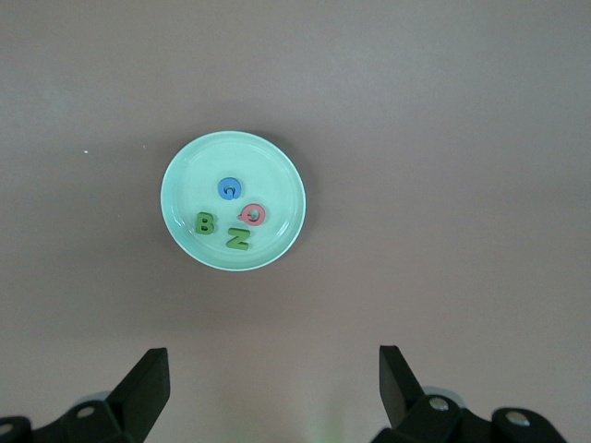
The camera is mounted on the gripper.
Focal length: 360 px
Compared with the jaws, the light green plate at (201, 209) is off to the left.
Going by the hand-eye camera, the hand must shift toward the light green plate up.
